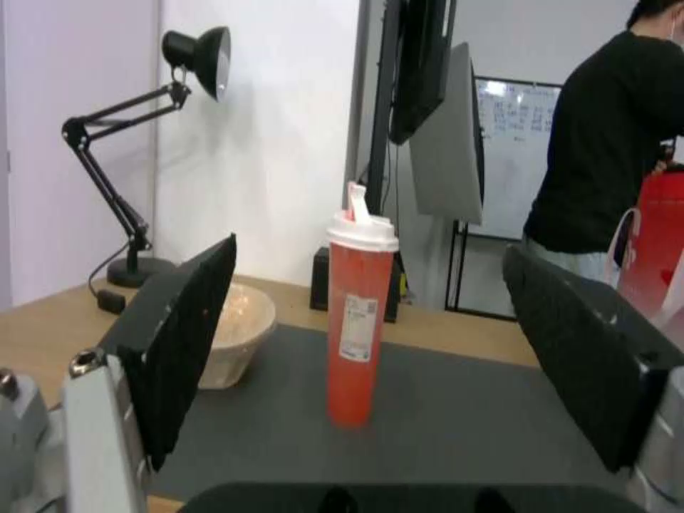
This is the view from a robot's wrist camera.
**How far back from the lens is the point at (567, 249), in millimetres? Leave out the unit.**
1246

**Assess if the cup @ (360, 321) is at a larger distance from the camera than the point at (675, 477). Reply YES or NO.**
YES

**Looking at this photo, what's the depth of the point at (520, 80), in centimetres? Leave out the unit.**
268.4

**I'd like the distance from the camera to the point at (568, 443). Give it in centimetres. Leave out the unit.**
44.8

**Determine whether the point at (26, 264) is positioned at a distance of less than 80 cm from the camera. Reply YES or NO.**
NO

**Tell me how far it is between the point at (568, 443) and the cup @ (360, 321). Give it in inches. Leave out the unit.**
12.2

